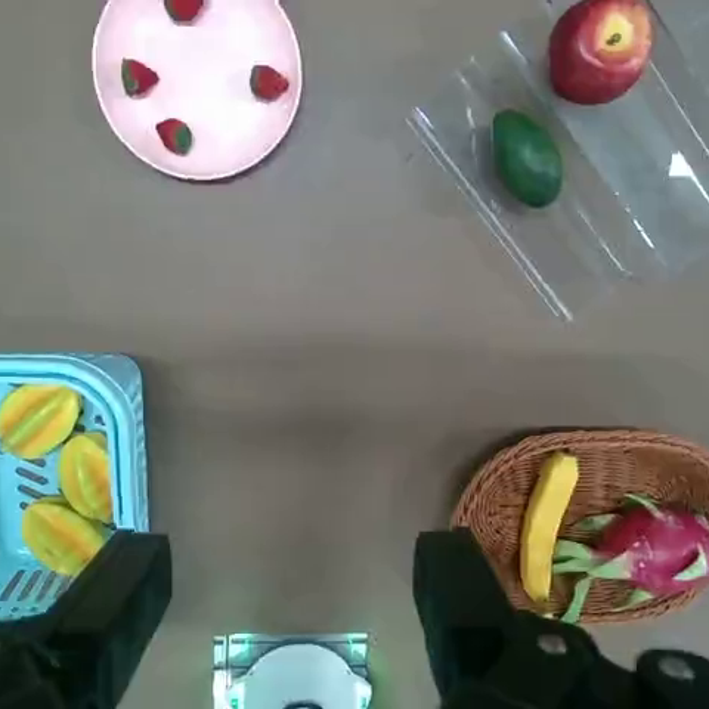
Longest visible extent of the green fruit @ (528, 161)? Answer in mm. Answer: 87 mm
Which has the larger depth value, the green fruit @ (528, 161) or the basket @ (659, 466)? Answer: the basket
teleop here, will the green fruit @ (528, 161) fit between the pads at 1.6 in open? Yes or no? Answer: no
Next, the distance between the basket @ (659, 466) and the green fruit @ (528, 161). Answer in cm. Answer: 41.1 cm
